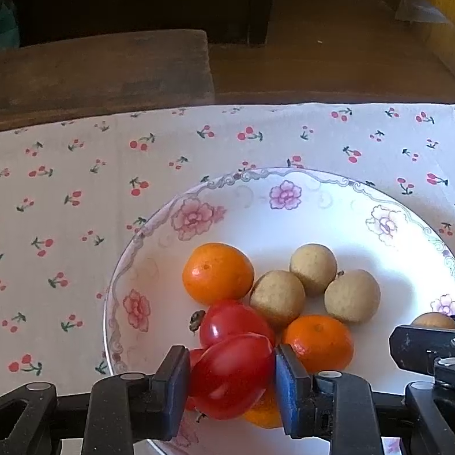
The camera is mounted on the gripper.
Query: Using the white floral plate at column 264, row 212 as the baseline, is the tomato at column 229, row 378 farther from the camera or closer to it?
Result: closer
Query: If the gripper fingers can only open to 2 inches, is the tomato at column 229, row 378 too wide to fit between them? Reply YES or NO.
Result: NO
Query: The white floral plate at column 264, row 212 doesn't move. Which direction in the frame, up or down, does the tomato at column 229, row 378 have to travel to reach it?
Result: up
